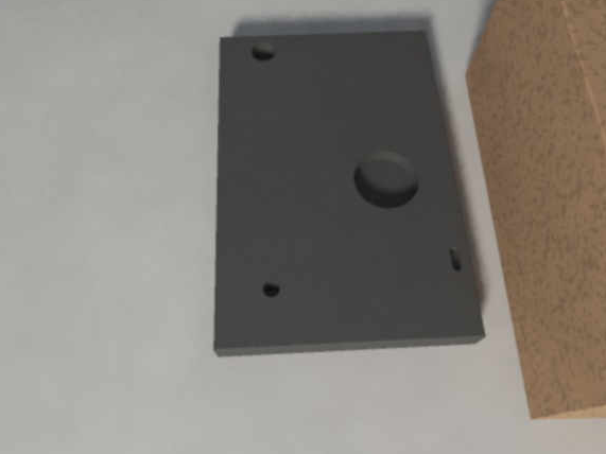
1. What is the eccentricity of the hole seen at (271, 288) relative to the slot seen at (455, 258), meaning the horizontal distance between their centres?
86 mm
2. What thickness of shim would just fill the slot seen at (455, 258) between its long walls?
4 mm
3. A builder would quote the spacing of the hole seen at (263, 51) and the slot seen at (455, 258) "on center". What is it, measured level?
154 mm
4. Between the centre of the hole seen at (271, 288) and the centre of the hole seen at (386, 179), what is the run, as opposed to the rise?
79 mm
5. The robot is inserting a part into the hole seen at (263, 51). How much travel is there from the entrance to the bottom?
11 mm
